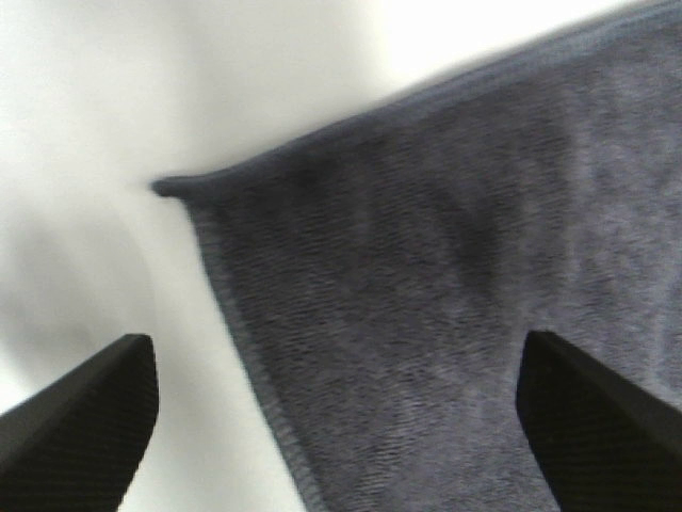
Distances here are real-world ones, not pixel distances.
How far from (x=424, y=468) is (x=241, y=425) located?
0.194 feet

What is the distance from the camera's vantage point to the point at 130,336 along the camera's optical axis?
0.372 feet

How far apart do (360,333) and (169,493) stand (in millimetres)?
70

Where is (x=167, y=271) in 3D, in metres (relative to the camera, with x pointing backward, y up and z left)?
(-0.133, -0.010, 0.043)

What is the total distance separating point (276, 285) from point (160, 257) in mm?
30

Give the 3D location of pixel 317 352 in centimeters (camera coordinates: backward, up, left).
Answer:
(-14.5, -3.3, 0.6)

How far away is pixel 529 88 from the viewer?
13.9cm

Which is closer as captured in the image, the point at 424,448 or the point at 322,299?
the point at 322,299

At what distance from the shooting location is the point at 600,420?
0.296ft

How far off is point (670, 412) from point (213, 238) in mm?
100

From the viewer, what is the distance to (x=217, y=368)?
0.466 ft

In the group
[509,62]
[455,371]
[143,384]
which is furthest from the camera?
[455,371]

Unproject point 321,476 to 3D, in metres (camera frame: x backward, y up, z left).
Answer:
(-0.157, -0.072, 0.005)

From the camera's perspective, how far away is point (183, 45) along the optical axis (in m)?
0.120

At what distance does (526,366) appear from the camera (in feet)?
0.386

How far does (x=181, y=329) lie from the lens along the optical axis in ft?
0.450

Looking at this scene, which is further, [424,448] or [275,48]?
[424,448]

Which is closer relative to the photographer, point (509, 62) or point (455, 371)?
point (509, 62)

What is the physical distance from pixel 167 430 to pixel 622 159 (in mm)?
147

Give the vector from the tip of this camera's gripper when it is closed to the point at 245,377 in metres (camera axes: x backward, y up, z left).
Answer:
(-0.023, -0.008, 0.025)

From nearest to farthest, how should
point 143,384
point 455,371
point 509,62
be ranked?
point 143,384 → point 509,62 → point 455,371

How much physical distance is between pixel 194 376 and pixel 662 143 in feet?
0.479

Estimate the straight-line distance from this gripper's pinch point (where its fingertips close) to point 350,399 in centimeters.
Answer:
3.5

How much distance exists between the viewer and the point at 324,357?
14.6 centimetres

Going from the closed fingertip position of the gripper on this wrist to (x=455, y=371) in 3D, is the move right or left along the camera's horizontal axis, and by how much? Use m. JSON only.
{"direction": "right", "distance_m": 0.035}

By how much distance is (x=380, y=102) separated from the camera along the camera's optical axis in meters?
0.132

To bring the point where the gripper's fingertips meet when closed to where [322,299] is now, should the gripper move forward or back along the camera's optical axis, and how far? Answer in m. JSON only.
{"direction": "forward", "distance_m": 0.020}
